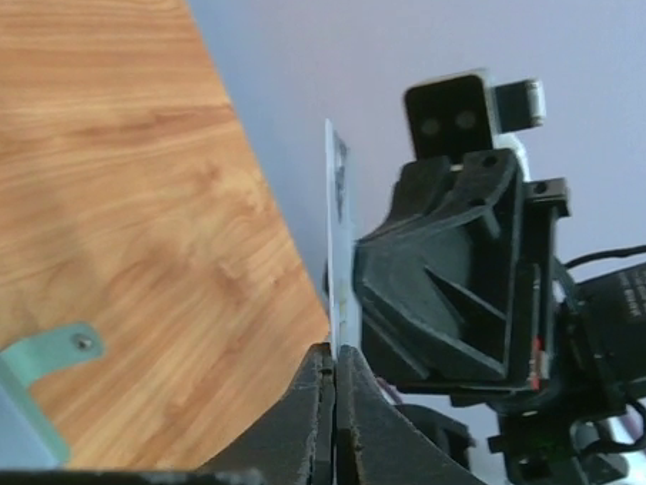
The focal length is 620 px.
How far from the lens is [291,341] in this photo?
0.581m

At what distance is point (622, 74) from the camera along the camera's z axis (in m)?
0.579

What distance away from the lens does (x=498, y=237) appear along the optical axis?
244 mm

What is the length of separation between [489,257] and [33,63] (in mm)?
311

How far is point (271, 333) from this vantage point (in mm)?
552

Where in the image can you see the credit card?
(338, 228)

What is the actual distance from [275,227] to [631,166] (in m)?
0.357

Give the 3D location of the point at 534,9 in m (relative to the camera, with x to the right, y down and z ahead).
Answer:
(0.197, -0.216, 0.582)

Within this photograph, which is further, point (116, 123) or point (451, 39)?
point (451, 39)

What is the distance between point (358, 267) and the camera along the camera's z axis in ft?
0.564

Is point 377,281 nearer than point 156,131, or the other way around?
point 377,281

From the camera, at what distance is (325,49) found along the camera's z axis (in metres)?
0.639

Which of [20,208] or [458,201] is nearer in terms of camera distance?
[458,201]

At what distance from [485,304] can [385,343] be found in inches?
1.73

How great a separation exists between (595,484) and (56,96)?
15.69 inches

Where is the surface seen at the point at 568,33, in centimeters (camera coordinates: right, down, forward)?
(22.9, -19.4, 58.0)

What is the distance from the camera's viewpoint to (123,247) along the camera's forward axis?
0.407m

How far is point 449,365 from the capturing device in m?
0.208
